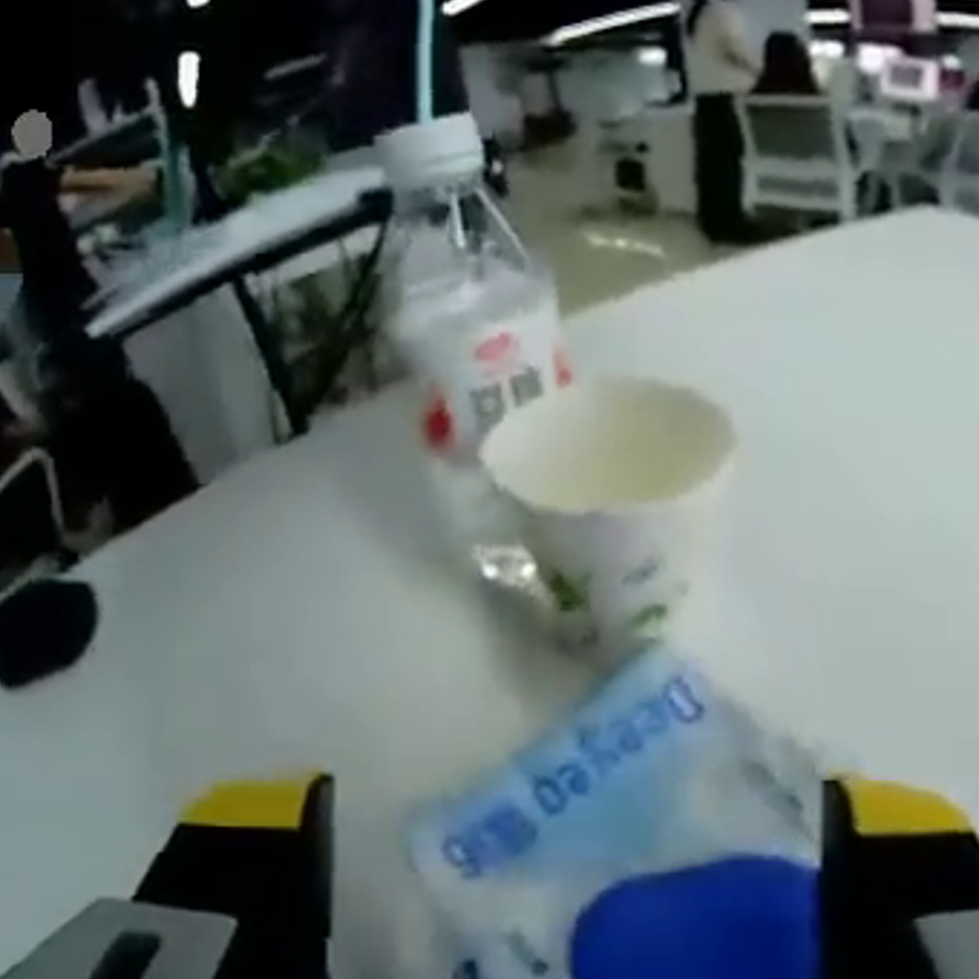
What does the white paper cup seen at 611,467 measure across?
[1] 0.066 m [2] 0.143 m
[1] 0.066 m
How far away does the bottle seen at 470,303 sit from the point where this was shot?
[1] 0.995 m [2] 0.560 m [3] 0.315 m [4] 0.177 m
[4] 0.177 m
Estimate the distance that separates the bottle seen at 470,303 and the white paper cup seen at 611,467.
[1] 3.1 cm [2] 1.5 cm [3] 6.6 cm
[3] 6.6 cm
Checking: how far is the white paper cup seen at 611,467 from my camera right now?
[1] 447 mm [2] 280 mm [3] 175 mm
[3] 175 mm
